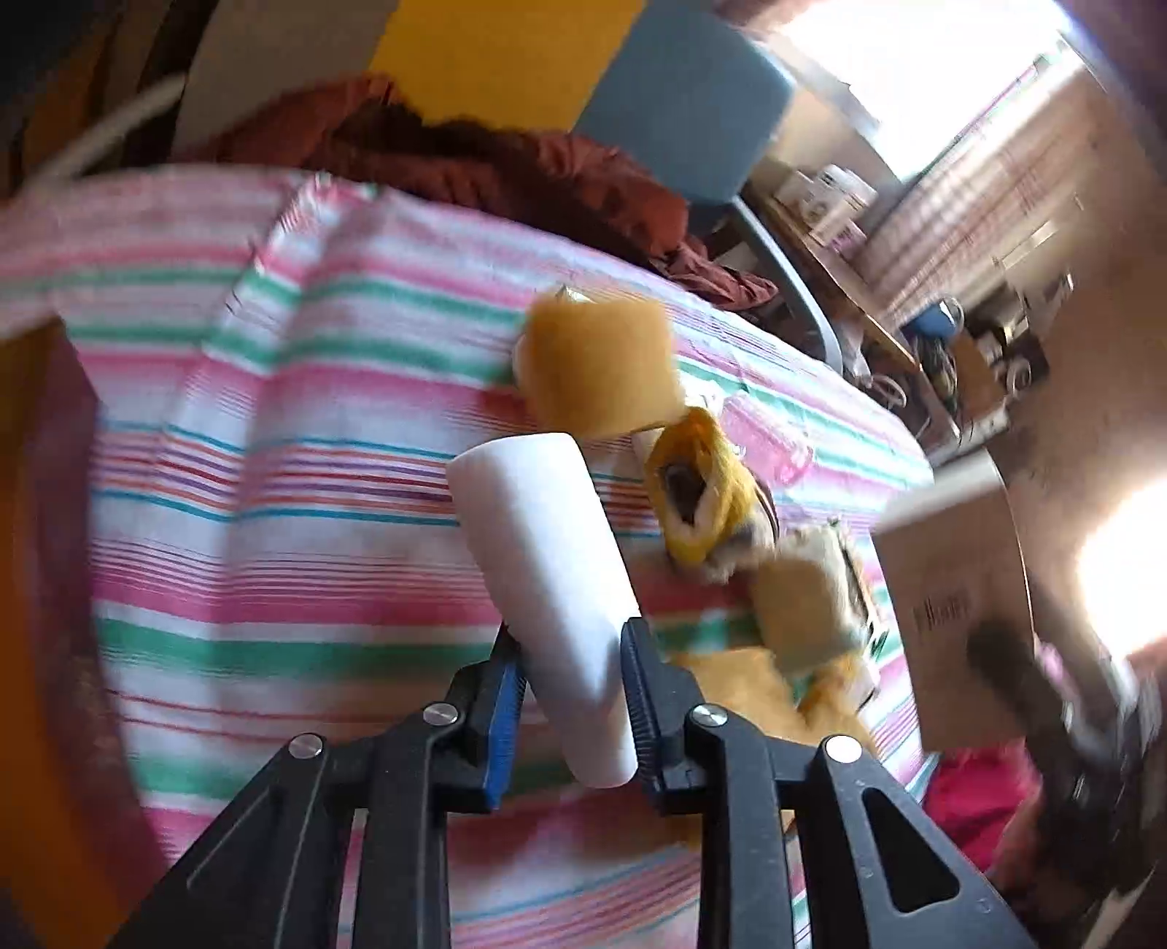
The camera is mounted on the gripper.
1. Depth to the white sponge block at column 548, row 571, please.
Somewhere near 10.5 cm.
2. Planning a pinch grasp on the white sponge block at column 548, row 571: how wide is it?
Just about 3.5 cm.
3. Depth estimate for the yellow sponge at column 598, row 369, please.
Its depth is about 15.7 cm.
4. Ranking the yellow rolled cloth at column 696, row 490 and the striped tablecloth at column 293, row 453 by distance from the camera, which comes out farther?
That's the yellow rolled cloth.
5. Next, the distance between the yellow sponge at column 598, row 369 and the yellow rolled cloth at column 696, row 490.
The distance is about 6.3 cm.
